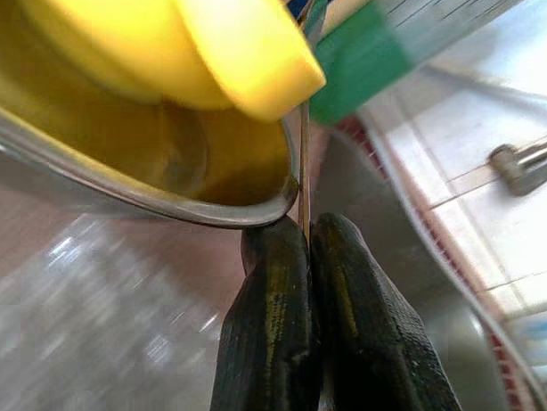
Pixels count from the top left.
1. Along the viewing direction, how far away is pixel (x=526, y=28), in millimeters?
That's 372 millimeters.
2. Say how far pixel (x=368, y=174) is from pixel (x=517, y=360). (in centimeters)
Just about 36.0 centimeters.
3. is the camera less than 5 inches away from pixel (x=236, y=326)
Yes
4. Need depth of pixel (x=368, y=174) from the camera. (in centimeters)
41.0 centimeters from the camera.
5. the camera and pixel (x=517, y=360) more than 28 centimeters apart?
Yes
